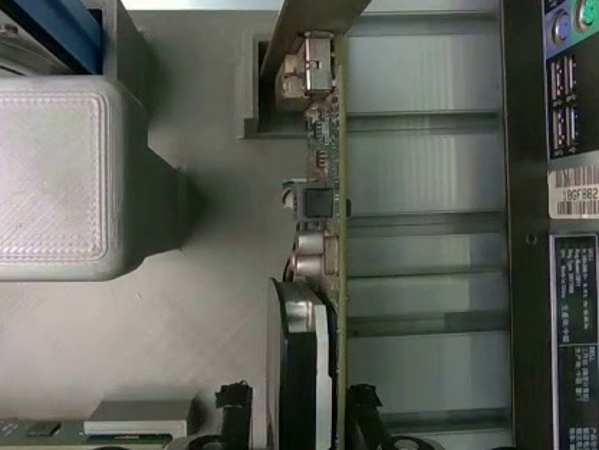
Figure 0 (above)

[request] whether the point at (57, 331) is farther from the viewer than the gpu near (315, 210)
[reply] Yes
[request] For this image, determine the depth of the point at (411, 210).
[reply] 23.1 cm
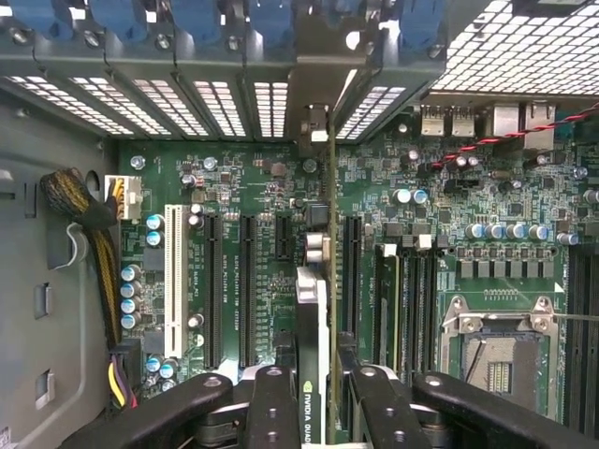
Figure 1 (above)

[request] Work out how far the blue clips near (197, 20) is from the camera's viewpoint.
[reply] 9.9 cm
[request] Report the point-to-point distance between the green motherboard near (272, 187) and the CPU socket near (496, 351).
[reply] 17.3 cm
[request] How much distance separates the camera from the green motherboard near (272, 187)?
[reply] 22.0 cm
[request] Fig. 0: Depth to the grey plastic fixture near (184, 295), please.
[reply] 21.8 cm
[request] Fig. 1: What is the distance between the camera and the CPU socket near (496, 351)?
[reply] 22.8 cm
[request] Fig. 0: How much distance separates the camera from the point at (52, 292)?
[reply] 21.3 cm
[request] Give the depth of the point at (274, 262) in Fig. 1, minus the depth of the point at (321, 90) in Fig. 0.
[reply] 8.0 cm
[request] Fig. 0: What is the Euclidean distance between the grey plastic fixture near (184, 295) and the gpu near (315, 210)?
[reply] 9.1 cm
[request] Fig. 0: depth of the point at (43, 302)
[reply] 21.3 cm
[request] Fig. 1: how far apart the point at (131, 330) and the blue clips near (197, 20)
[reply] 17.8 cm
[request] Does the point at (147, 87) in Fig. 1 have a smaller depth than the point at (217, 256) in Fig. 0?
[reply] Yes
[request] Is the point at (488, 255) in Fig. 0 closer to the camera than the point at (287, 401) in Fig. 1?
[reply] No
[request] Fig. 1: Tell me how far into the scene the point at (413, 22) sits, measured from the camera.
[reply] 10.1 cm
